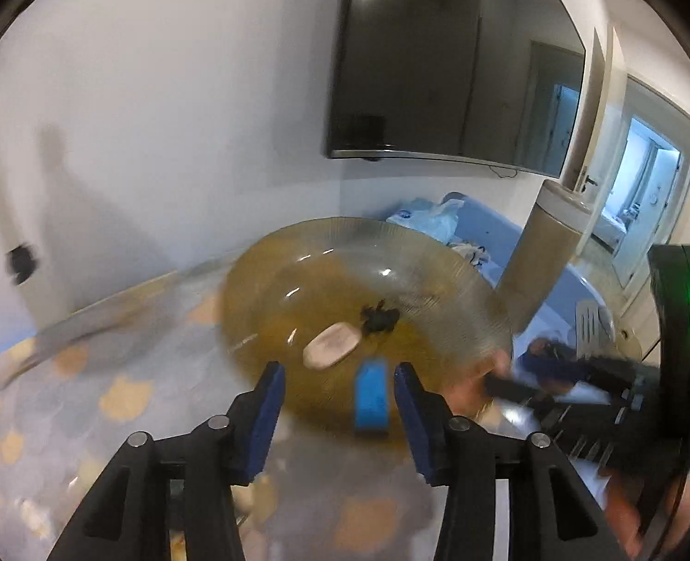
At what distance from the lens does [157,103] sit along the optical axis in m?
0.208

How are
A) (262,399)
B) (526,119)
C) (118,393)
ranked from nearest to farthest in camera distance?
(262,399), (118,393), (526,119)

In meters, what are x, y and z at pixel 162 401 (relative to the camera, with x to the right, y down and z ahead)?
(-0.164, 0.107, 0.200)

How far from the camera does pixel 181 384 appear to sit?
0.218 m

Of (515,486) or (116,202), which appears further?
(116,202)

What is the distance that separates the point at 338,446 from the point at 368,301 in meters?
0.169

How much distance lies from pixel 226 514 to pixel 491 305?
293 millimetres

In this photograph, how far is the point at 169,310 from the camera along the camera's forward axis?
10.83 inches

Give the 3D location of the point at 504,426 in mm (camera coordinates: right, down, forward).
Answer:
(162, 143, 225)

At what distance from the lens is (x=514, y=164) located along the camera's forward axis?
50.3cm

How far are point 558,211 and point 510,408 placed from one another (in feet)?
0.701

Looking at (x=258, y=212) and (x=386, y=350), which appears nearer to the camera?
(x=386, y=350)

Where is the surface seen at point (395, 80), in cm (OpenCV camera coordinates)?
(5.6, -21.6, 24.8)

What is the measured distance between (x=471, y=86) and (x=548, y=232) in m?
0.235

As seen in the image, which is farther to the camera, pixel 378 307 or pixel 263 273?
pixel 378 307

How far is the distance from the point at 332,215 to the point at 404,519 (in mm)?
419

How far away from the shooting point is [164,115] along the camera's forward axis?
0.725 ft

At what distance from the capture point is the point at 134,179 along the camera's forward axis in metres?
0.239

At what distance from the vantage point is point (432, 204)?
1.585ft

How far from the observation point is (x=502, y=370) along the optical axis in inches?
6.04

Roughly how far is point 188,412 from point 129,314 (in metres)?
0.134

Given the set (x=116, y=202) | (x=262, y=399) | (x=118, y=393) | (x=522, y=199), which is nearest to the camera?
(x=262, y=399)

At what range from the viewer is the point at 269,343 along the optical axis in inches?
9.96
